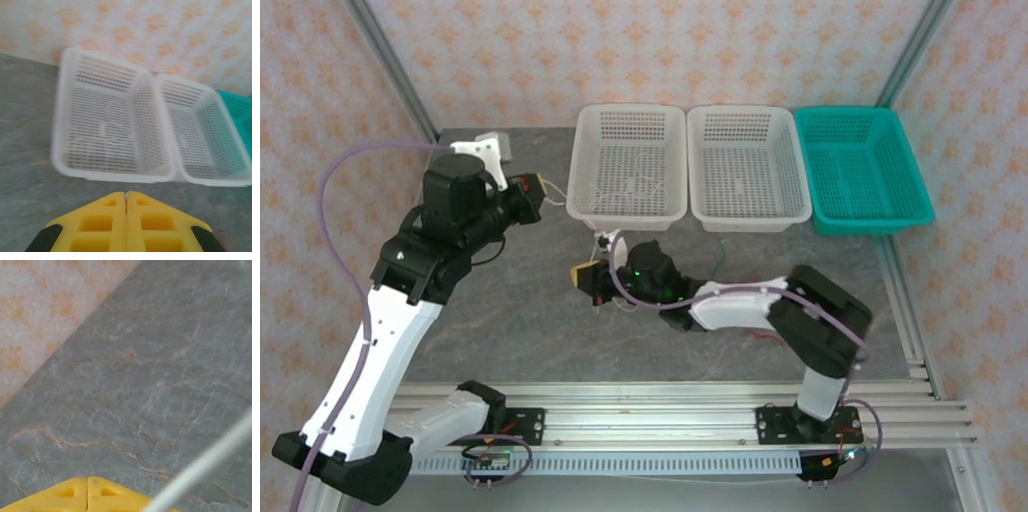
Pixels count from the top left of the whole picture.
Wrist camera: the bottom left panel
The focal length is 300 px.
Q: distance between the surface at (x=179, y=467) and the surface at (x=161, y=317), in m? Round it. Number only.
0.22

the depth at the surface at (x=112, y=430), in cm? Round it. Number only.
33

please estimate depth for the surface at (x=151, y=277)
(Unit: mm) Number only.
491

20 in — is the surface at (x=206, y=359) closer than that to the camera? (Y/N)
Y

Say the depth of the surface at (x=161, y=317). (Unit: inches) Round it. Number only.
16

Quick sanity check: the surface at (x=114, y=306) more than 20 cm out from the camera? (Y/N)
Y

